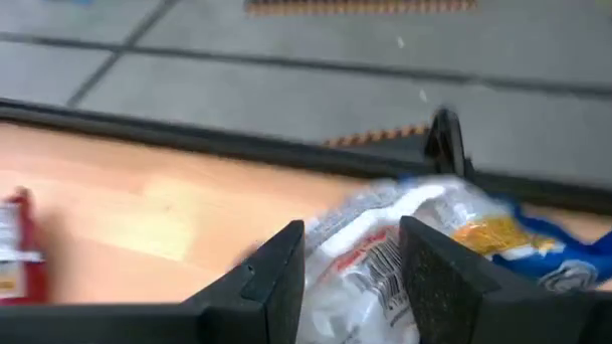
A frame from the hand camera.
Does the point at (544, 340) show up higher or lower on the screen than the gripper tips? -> lower
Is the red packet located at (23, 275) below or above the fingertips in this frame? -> below
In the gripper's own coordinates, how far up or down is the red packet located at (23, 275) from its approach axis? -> 0.084 meters down
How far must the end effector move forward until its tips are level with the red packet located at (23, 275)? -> about 0.092 meters
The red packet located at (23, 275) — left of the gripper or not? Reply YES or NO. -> YES
